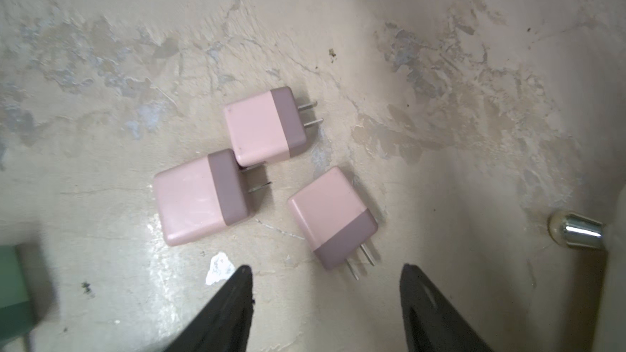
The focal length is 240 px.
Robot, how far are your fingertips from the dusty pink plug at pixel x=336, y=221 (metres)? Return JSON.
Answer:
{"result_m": 0.049}
